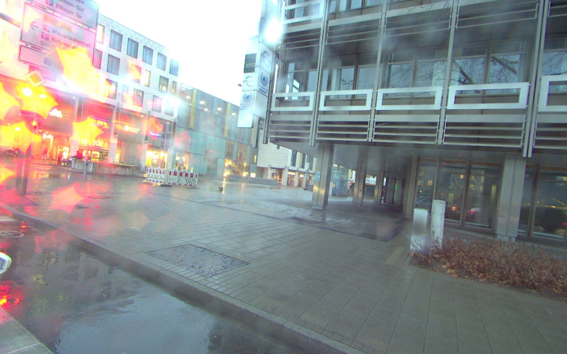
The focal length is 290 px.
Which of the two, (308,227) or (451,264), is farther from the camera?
(308,227)

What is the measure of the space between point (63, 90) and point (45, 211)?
135 ft

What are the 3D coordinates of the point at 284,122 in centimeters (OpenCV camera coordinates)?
(-2, -304, 1478)

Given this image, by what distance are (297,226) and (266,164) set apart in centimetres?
6993

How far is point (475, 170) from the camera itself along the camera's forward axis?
52.4 ft

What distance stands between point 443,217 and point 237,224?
5.33 metres

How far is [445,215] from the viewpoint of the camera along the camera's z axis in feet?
23.6

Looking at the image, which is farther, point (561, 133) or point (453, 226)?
point (453, 226)

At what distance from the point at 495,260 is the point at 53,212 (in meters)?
10.0

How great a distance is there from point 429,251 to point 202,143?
55.4 feet

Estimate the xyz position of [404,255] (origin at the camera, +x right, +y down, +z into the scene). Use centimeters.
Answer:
(279, 159, 679)

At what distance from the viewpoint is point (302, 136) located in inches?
562

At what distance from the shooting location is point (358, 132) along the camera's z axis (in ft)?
39.3

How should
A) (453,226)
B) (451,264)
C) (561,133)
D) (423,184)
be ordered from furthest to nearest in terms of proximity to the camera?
(423,184), (453,226), (561,133), (451,264)

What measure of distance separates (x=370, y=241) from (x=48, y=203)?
9.16m

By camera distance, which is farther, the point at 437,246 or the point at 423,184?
the point at 423,184

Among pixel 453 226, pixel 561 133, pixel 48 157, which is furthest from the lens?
pixel 48 157

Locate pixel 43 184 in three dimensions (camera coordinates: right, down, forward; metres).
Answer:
(-10.45, -0.03, 12.61)

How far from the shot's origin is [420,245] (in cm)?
654

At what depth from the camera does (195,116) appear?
201 ft

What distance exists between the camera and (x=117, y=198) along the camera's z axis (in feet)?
36.0

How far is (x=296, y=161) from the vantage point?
78.5 meters

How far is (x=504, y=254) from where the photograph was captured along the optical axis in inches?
252
